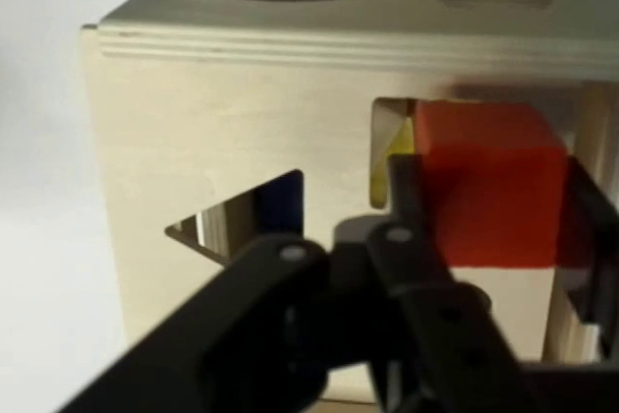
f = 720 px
Prompt: From the viewpoint of the camera, is the wooden box at 261,62 to the right or left of the orange block at 493,153?
Response: Left.

Prompt: Is the orange block at 493,153 too wide for gripper fingers that max out at 0.06 meters? Yes or no?
Response: No.

Prompt: Starting at the orange block at 493,153 in the picture, would you move down or up to reach the wooden box at 261,62?
Response: Up.

